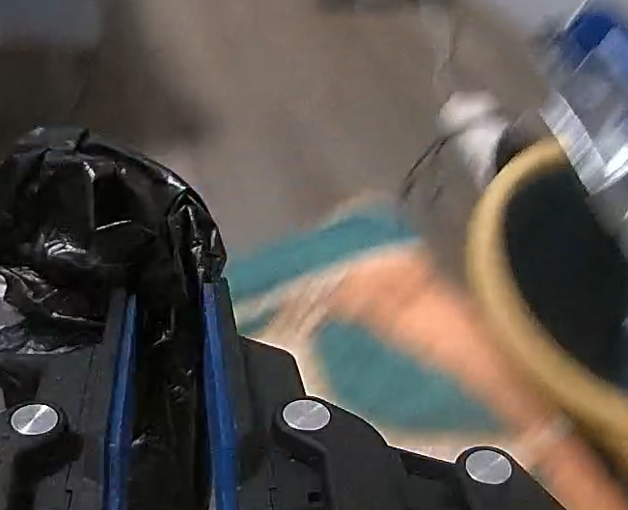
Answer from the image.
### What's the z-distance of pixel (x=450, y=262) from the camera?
around 728 mm

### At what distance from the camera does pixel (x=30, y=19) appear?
around 709 mm

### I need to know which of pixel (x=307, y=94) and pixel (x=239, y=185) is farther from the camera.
pixel (x=307, y=94)

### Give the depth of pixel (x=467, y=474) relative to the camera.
around 76 mm

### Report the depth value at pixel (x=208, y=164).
around 842 mm

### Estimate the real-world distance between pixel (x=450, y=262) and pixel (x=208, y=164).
around 370 mm

